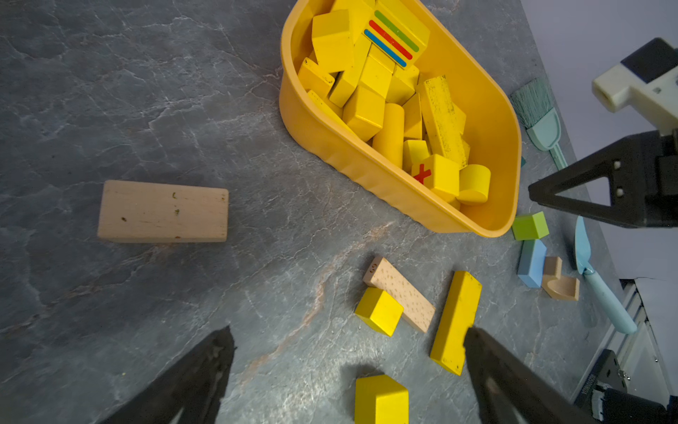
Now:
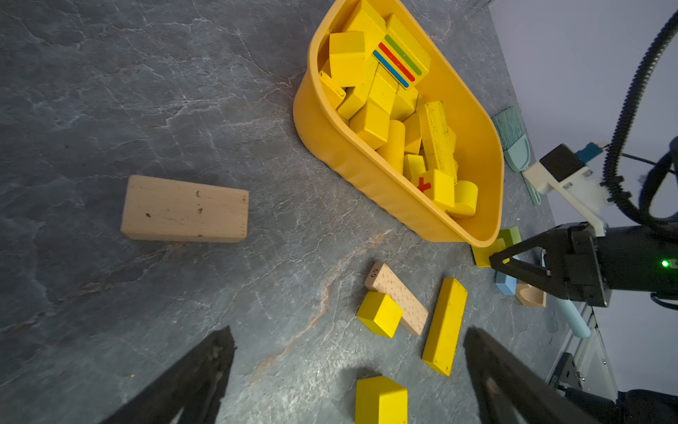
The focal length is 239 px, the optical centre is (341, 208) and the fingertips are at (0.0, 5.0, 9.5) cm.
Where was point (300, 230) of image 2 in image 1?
[291, 227]
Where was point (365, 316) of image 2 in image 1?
[362, 313]
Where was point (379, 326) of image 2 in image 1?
[376, 324]
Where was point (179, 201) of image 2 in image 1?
[155, 203]
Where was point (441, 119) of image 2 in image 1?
[445, 96]
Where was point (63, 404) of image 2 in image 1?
[59, 400]
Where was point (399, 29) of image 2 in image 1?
[391, 3]
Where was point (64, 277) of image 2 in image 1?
[55, 281]
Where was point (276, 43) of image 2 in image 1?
[261, 34]
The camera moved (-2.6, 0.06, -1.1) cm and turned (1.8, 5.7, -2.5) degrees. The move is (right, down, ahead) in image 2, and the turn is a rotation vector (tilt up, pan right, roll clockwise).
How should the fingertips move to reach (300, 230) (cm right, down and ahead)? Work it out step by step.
Same point in image 1: (291, 227)
Lens distortion: small
With the camera's turn undone = (291, 227) rotated by (-1.8, -5.7, 2.5) degrees = (264, 232)
Disparity in x = 264 − 300 = -36 px
Pixels from centre = 264 − 341 = -77 px
Depth = (focal length × move right − pixels from centre × move ahead) / disparity = (239 × (-2.6) − (-77) × (-1.1)) / (-36) = (-621.4 − 84.7) / (-36) = -706.1 / (-36) = 19.6 cm
Right of the camera = (x − centre x) × depth / focal length = (300 − 341) × 19.6 / 239 = -3.4 cm
Down from the camera = (y − centre y) × depth / focal length = (230 − 208) × 19.6 / 239 = 1.8 cm
Offset = (right, down, depth) − fingertips = (-3.4, 1.8, 19.6) − (0.0, 5.0, 9.5) = (-3.4, -3.2, 10.1) cm
Between the fingers? no
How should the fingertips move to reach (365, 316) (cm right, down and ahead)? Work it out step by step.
Same point in image 1: (362, 313)
Lens distortion: small
With the camera's turn undone = (362, 313) rotated by (-1.8, -5.7, 2.5) degrees = (333, 322)
Disparity in x = 333 − 365 = -32 px
Pixels from centre = 333 − 341 = -8 px
Depth = (focal length × move right − pixels from centre × move ahead) / disparity = (239 × (-2.6) − (-8) × (-1.1)) / (-32) = (-621.4 − 8.8) / (-32) = -630.2 / (-32) = 19.7 cm
Right of the camera ≈ 1.9 cm
Down from the camera ≈ 8.3 cm
Offset = (right, down, depth) − fingertips = (1.9, 8.3, 19.7) − (0.0, 5.0, 9.5) = (1.9, 3.3, 10.2) cm
Between the fingers? no
